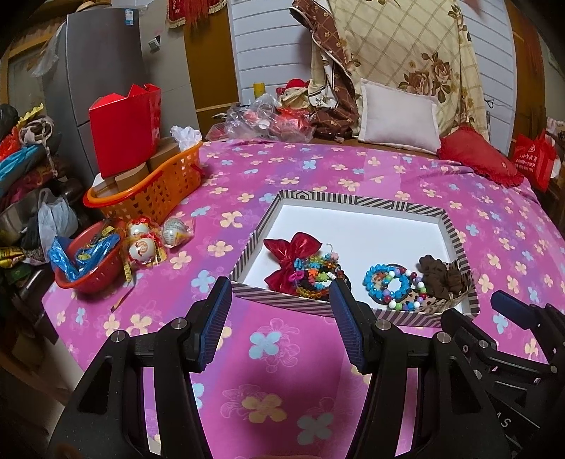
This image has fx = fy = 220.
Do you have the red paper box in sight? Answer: Yes.
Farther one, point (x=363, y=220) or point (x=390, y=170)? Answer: point (x=390, y=170)
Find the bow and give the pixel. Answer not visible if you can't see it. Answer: (x=293, y=254)
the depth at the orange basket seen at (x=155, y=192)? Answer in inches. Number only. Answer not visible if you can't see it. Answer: 15.8
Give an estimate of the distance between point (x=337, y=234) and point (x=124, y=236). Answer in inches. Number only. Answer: 14.7
